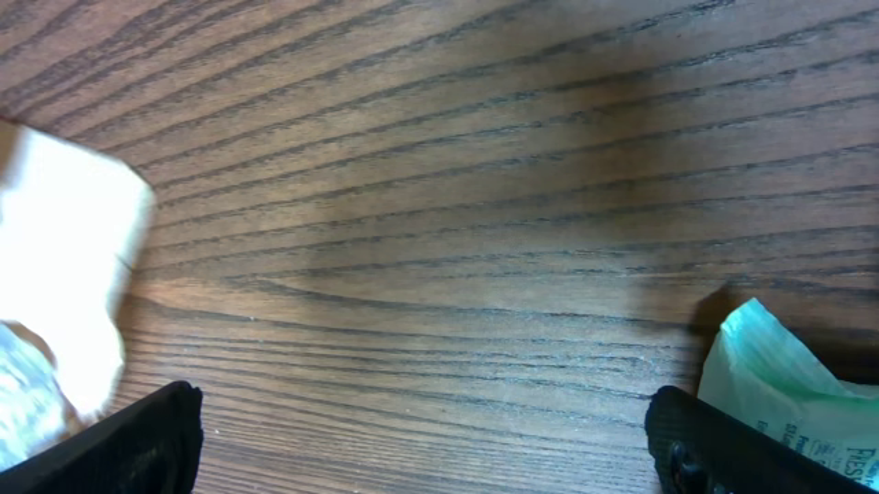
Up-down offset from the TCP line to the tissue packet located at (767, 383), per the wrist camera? A correction of 0.2 inches up.
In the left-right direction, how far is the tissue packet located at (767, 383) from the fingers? Around 2.8 inches right.
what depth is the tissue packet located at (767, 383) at Maybe 3.7 inches.
